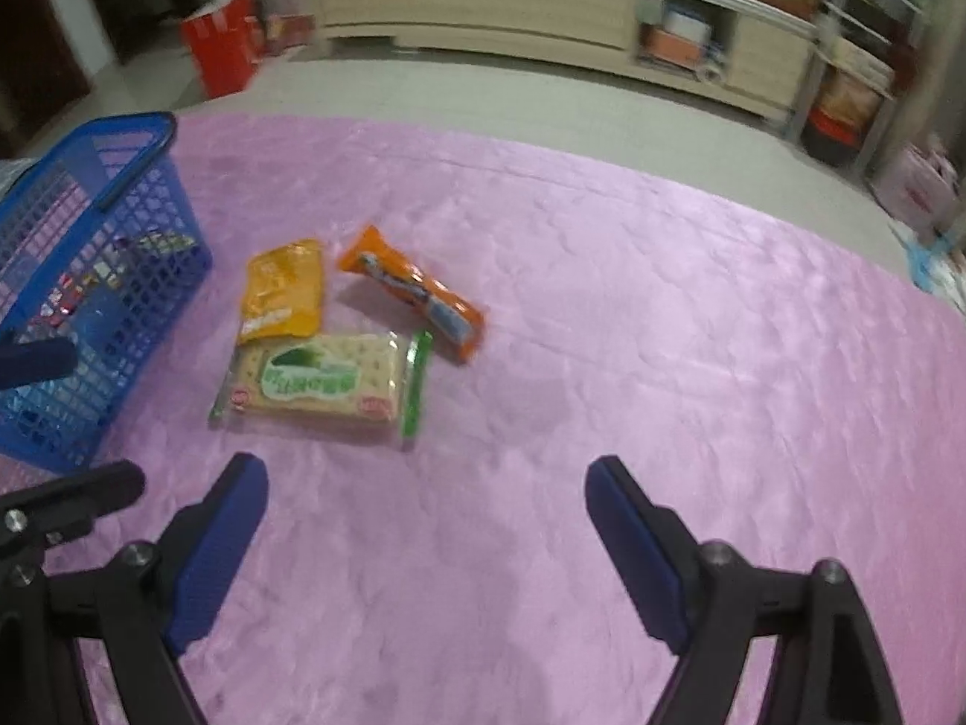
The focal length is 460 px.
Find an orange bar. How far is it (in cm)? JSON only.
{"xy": [413, 292], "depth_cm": 27.4}
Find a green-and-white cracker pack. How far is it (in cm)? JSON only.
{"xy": [324, 385], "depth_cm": 25.7}
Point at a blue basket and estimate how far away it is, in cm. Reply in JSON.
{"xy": [126, 217], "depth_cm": 22.4}
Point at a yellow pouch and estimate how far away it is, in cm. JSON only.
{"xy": [284, 288], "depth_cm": 30.7}
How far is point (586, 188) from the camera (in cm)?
34.3
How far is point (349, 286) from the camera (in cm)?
31.2
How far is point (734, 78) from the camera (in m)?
1.008
